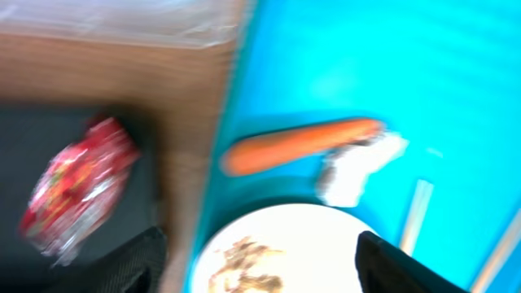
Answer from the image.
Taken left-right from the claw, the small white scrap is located 7.8 cm to the right.
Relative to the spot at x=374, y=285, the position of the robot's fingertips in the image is higher.
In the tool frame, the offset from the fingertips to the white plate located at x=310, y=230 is 4.5 cm to the right, 9.9 cm down and 10.9 cm forward.
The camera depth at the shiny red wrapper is 21.5 cm.
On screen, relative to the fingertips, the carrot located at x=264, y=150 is higher.
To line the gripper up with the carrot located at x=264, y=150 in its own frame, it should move 0.3 cm to the right and 2.0 cm down.
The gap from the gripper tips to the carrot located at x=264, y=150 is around 11.4 cm.
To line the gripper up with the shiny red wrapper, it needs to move 15.0 cm to the left.
